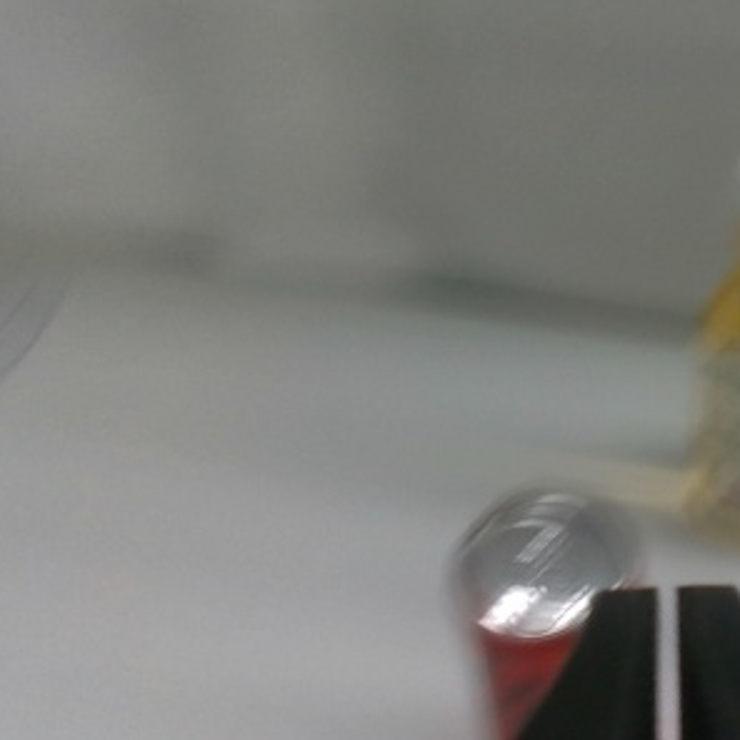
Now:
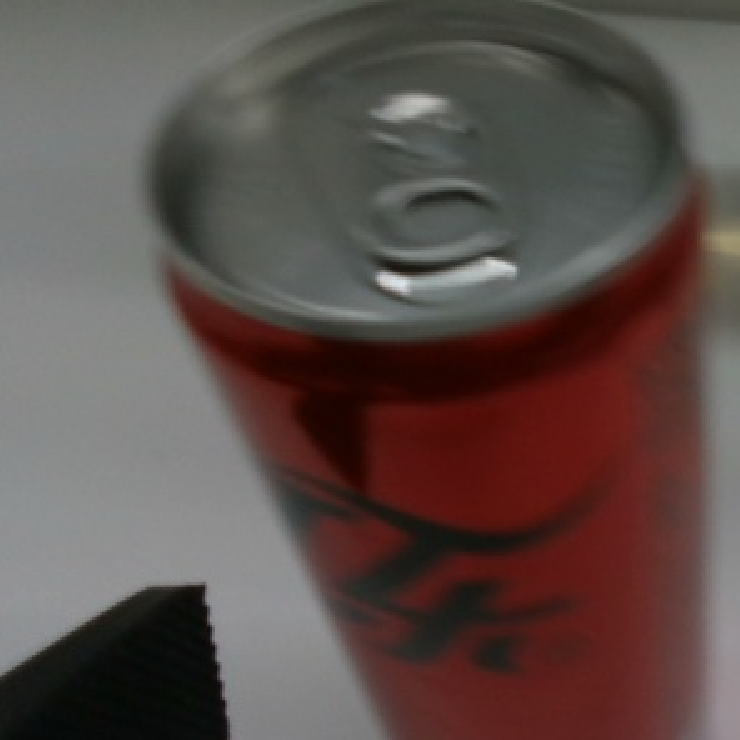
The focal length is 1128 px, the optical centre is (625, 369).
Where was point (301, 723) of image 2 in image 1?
out of view
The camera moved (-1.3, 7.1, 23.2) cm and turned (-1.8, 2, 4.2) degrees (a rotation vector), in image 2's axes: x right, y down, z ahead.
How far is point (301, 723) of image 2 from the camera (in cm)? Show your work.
Same point in image 1: out of view, so can't triangulate
Estimated depth ≈ 22.1 cm
